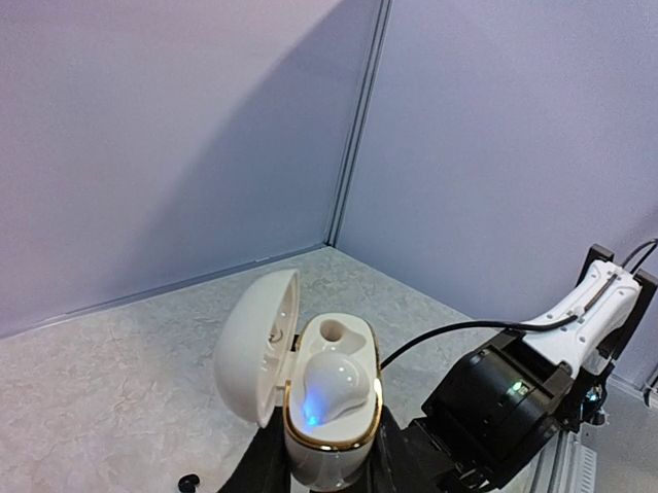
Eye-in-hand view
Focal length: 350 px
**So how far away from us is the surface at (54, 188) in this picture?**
426 mm

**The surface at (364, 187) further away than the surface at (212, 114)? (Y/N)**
Y

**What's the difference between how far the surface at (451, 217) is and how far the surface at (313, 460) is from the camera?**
797 mm

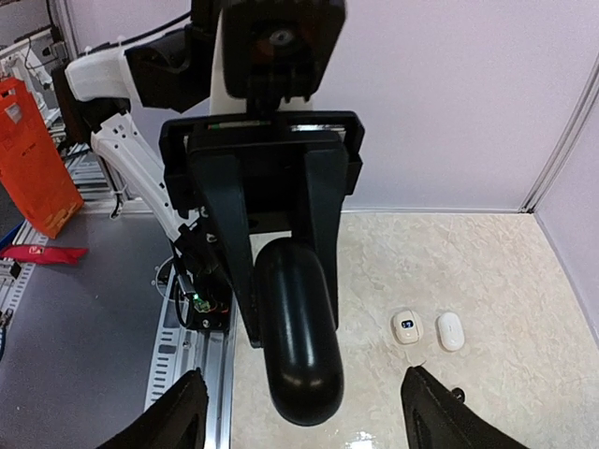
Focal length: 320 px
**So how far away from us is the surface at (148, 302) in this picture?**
487 mm

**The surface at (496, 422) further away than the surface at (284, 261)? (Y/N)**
Y

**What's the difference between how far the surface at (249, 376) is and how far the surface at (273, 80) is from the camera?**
316 mm

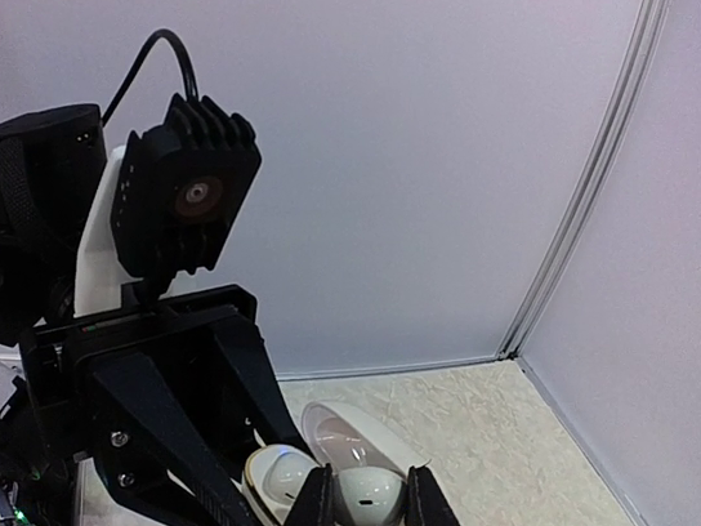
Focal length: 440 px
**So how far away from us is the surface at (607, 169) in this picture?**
618 mm

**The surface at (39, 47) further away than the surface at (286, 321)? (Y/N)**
N

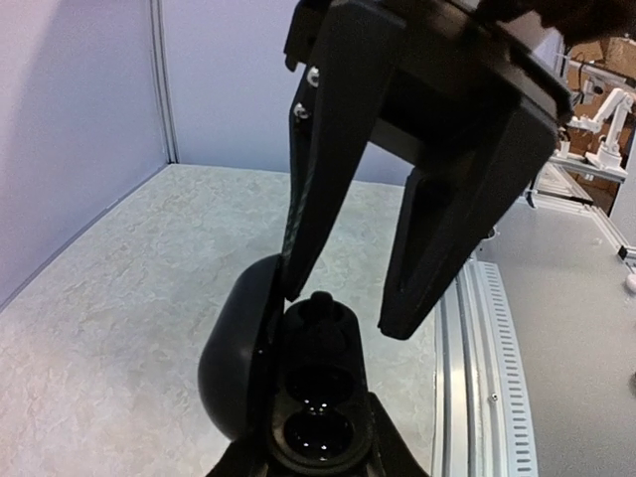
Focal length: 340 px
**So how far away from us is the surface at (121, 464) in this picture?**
265 mm

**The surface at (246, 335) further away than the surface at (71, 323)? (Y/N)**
N

